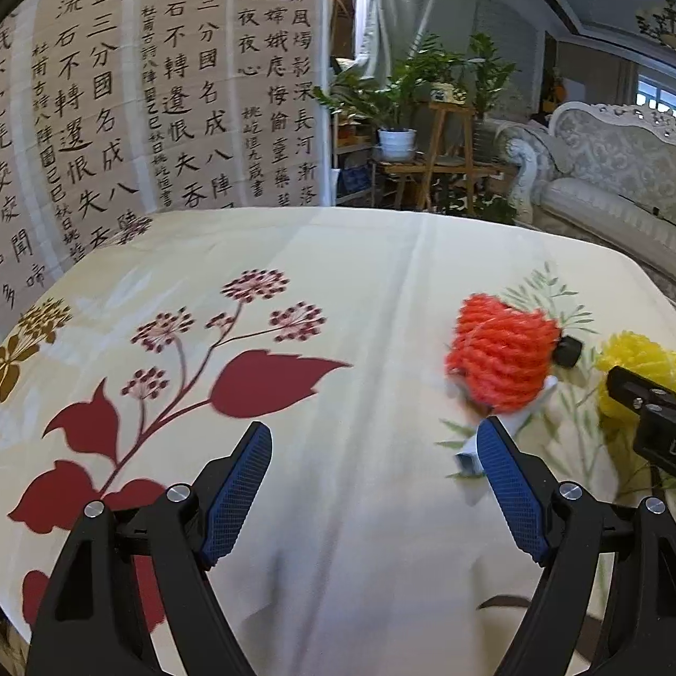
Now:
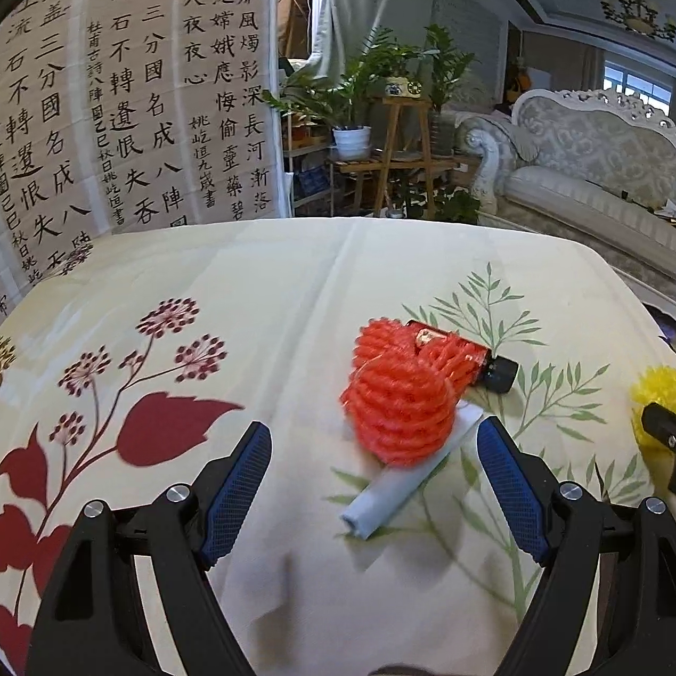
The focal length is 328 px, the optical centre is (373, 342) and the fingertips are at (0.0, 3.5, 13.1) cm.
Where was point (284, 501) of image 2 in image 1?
[399, 447]
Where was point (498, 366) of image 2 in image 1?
[567, 344]
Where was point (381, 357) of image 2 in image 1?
[496, 318]
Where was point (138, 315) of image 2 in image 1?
[220, 282]
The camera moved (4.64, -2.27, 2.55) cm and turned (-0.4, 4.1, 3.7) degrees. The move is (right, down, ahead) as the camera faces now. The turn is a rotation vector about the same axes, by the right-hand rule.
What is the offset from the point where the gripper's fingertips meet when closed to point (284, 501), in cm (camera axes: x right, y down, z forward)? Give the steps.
Same point in image 1: (399, 447)
Lens distortion: too large to triangulate
Depth: about 13.6 cm
Right of the camera: about -4.1 cm
Down from the camera: about 7.4 cm
Offset = (right, down, depth) - fingertips = (-4.1, 7.4, 13.6) - (0.0, 3.5, 13.1) = (-4.1, 3.9, 0.5) cm
If I closed now, would that point be between the fingertips? no
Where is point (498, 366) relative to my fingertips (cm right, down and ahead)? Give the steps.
Same point in image 1: (567, 344)
Lens distortion: too large to triangulate
Depth: about 17.6 cm
Right of the camera: about 7.1 cm
Down from the camera: about 1.4 cm
Offset = (right, down, depth) - fingertips = (7.1, 1.4, 17.6) - (0.0, 3.5, 13.1) = (7.1, -2.1, 4.5) cm
If I closed now, would that point be between the fingertips? no
